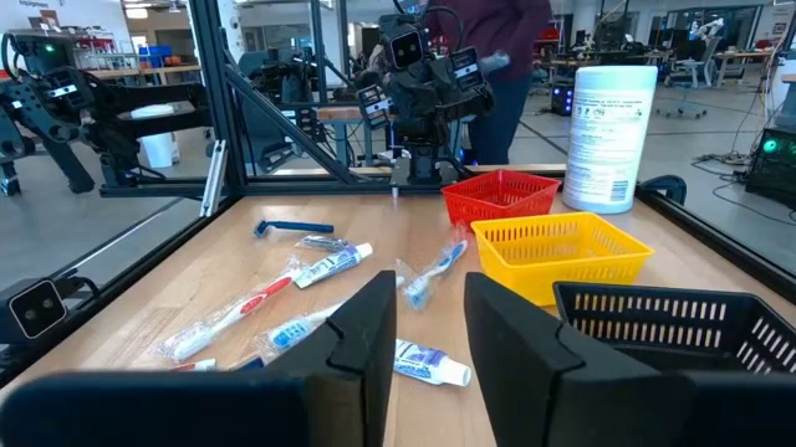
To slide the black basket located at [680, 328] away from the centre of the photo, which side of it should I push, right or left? left
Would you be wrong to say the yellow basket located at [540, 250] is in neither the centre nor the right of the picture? yes
